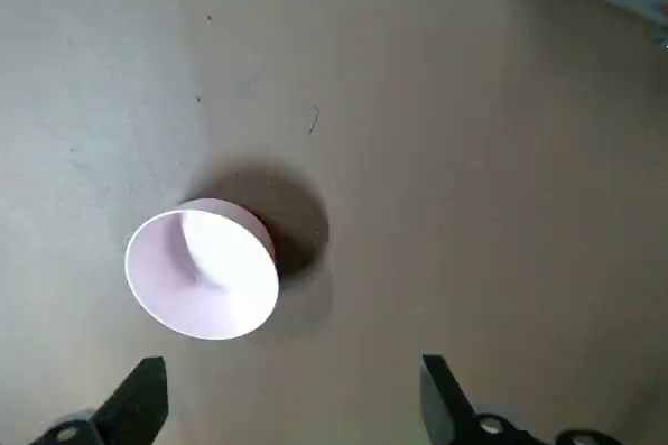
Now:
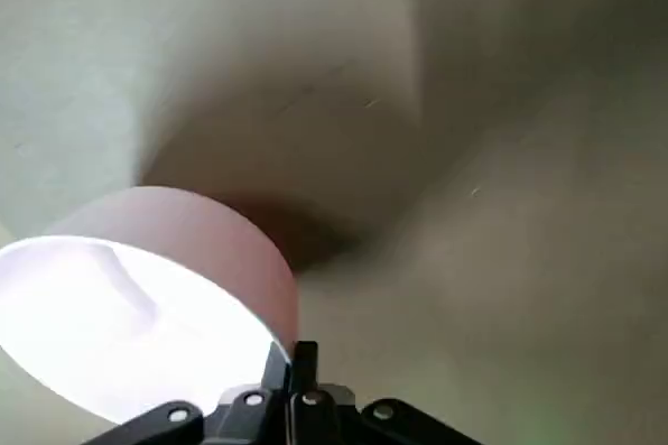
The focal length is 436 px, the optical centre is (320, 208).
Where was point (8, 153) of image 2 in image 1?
[88, 186]
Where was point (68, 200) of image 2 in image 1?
[113, 214]
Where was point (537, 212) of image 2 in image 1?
[354, 239]
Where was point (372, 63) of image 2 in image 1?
[275, 162]
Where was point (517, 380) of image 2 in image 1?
[358, 347]
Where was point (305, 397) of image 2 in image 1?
on the gripper
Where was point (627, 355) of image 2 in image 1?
[414, 330]
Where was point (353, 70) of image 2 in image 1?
[267, 164]
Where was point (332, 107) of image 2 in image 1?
[256, 179]
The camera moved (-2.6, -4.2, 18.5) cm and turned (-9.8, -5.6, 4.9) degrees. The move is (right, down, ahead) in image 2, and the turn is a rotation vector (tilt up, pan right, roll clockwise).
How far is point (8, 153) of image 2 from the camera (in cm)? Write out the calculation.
Match in image 1: (88, 186)
Lens distortion: small
Without the rotation = (88, 186) rotated by (9.8, 5.6, -4.9) degrees = (132, 130)
Parallax in x = 132 - 8 = 124 px
Pixels from centre = 132 - 320 = -188 px
Depth = (focal length * move right - pixels from centre * move ahead) / parallax = (436 * (-2.6) - (-188) * 18.5) / 124 = (-1133.6 - (-3478)) / 124 = 2344.4 / 124 = 18.9 cm
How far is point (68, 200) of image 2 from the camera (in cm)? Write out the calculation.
Match in image 1: (113, 214)
Lens distortion: small
Without the rotation = (113, 214) rotated by (9.8, 5.6, -4.9) degrees = (160, 156)
Parallax in x = 160 - 68 = 92 px
Pixels from centre = 160 - 320 = -160 px
Depth = (focal length * move right - pixels from centre * move ahead) / parallax = (436 * (-2.6) - (-160) * 18.5) / 92 = (-1133.6 - (-2960)) / 92 = 1826.4 / 92 = 19.9 cm
